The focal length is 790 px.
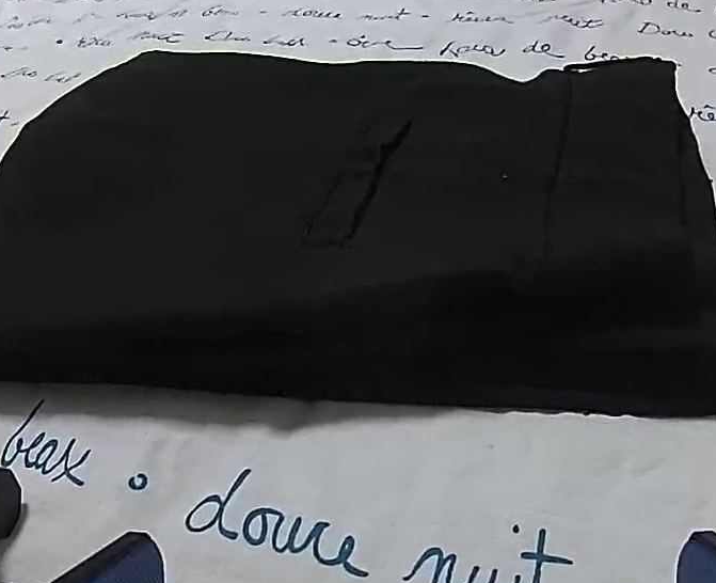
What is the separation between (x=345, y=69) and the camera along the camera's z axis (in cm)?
33.8

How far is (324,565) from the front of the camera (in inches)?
6.94

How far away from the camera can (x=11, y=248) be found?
25.8 cm

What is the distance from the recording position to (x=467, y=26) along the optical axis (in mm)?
490

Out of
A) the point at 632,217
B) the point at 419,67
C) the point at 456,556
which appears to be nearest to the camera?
the point at 456,556

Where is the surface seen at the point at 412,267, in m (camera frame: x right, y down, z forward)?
(0.015, -0.007, 0.218)

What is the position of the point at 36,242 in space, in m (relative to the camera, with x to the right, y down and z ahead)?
(-0.110, -0.018, 0.258)

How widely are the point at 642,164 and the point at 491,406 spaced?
0.348 ft

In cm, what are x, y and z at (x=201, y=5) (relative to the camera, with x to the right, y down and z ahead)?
(-12.7, -22.8, 60.0)

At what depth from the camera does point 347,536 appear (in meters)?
0.182

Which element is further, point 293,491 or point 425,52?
point 425,52

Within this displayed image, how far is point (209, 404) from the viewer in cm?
22.6

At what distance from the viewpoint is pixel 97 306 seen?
22.7cm

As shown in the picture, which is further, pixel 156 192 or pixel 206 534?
pixel 156 192

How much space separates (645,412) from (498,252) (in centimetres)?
6.0

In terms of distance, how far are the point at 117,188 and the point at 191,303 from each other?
0.080 m

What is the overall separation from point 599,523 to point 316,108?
0.200 metres

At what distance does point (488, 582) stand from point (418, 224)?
115 mm

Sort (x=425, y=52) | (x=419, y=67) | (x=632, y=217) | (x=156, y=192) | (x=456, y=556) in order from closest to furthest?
(x=456, y=556) → (x=632, y=217) → (x=156, y=192) → (x=419, y=67) → (x=425, y=52)

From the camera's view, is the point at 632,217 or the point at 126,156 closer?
the point at 632,217

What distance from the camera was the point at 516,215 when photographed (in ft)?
0.789

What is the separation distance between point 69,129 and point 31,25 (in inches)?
16.23

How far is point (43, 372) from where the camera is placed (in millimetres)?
236
